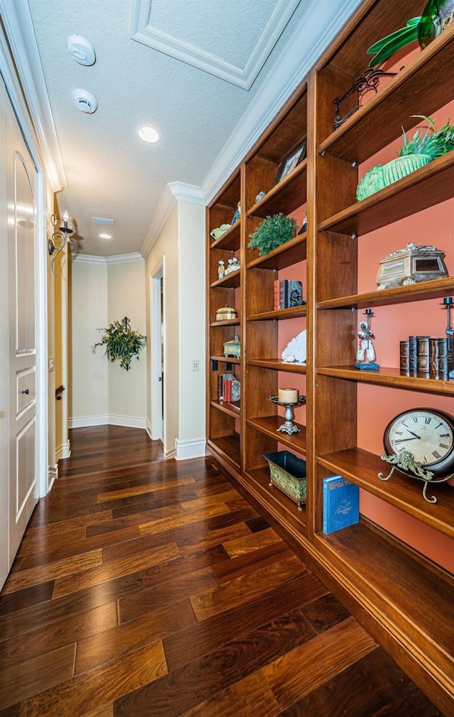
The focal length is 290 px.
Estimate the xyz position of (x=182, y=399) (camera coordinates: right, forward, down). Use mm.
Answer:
(-435, 2826, 404)

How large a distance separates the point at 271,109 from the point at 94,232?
9.20 ft

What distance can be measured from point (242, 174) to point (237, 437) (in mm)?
2298

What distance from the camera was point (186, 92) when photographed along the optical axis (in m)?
1.70

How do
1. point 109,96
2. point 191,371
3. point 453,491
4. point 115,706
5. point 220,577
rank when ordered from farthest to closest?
point 191,371 → point 109,96 → point 220,577 → point 453,491 → point 115,706

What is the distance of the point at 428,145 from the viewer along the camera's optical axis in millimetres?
1068

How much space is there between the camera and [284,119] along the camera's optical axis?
172 cm

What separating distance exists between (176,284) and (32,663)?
8.52ft

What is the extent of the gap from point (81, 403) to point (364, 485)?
4.38 m

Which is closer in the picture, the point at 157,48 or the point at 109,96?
the point at 157,48

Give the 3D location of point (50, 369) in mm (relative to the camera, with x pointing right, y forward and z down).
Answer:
(-1490, 2424, 96)

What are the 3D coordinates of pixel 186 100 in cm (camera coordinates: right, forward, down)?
(-24, 175, -157)

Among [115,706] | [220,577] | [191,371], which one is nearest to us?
[115,706]

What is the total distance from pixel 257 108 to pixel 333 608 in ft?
8.91

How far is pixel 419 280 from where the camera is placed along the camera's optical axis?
43.6 inches

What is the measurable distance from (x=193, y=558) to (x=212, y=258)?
2.45m

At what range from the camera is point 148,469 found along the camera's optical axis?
270 centimetres

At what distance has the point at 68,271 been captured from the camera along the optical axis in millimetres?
3736

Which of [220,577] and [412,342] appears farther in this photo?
[220,577]

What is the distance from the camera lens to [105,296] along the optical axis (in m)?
4.64

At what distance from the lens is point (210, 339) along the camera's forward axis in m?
2.88

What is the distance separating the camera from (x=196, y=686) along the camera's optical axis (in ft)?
3.19

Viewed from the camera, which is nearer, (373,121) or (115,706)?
(115,706)
